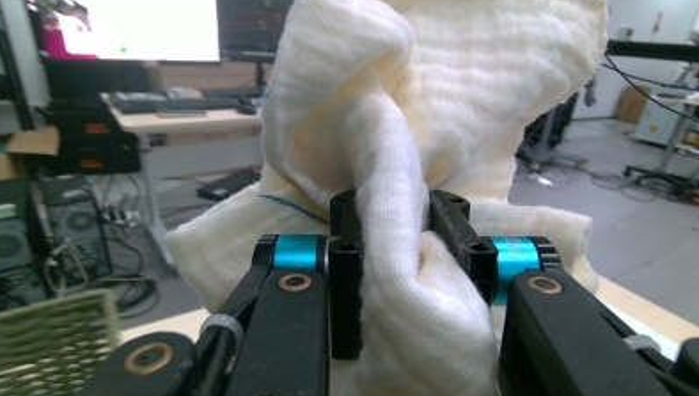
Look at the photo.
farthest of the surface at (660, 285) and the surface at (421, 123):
the surface at (660, 285)
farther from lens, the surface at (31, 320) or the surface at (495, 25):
the surface at (31, 320)
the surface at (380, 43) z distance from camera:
0.109 m
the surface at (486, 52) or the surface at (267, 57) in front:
the surface at (486, 52)
